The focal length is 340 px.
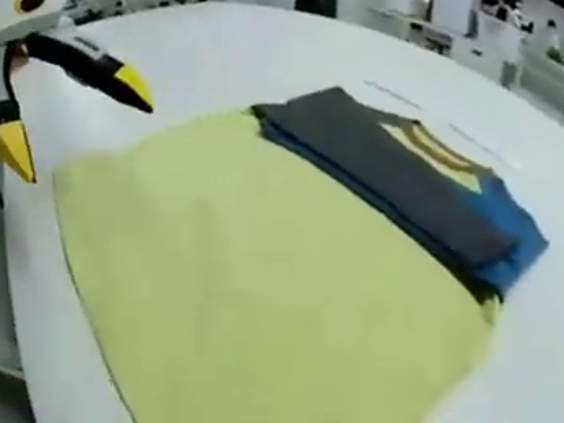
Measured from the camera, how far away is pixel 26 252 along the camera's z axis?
21.8cm

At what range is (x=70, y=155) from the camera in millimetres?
329

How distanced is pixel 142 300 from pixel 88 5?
580.7 centimetres

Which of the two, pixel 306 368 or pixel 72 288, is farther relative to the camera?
pixel 72 288

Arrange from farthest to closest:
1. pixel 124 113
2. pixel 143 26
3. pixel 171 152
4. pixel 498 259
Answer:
pixel 143 26
pixel 124 113
pixel 171 152
pixel 498 259

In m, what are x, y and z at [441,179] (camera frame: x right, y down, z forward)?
(0.166, -0.038, 0.331)

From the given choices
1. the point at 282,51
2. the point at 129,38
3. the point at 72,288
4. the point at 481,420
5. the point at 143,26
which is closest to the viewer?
the point at 481,420

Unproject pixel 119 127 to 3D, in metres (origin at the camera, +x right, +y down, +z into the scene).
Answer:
(-0.190, -0.109, 0.378)

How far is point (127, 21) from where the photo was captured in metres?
1.212

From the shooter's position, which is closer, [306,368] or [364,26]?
[306,368]

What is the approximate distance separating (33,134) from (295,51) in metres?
0.543

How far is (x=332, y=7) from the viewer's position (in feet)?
8.389

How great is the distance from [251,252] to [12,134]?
0.615ft

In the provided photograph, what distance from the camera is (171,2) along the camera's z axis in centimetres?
491.3

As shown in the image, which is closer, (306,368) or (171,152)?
(306,368)

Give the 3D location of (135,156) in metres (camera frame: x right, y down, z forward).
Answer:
(-0.143, -0.059, 0.322)

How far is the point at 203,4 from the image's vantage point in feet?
5.465

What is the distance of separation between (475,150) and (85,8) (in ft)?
18.801

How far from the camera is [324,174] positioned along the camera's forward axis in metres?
0.315

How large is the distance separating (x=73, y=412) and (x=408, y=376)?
0.188 metres

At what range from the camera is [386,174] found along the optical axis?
320 millimetres

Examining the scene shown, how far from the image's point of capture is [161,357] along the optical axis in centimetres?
16.7

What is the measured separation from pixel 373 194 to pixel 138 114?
30.1 cm
